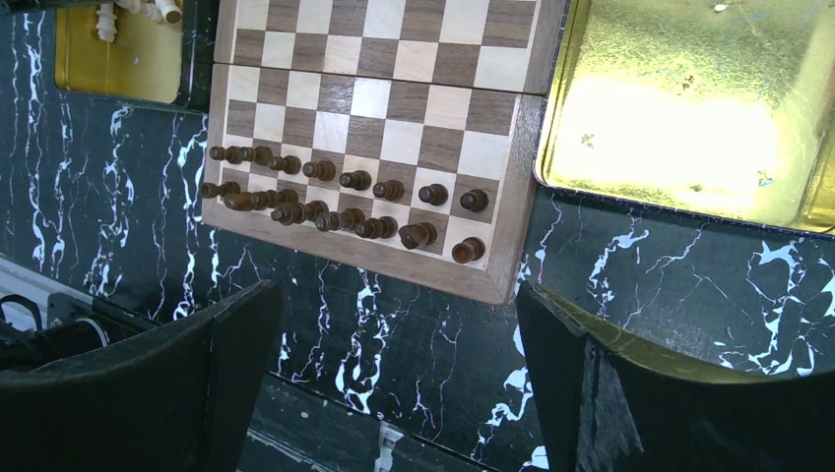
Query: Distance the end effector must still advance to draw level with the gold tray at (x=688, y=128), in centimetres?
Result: 13.8 centimetres
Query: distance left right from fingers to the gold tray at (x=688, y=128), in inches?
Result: Right 7.0 inches
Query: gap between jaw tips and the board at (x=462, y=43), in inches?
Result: 8.3 inches
